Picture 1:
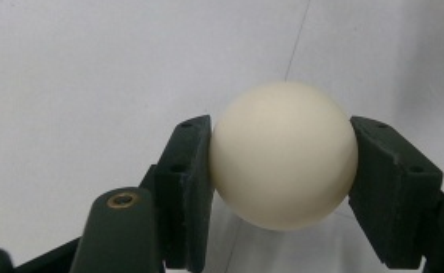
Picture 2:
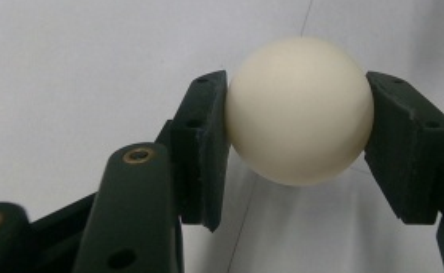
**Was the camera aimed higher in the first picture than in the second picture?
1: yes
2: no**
1: yes

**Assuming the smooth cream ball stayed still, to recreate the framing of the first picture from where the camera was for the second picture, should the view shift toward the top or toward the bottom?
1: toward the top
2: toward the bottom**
1: toward the top

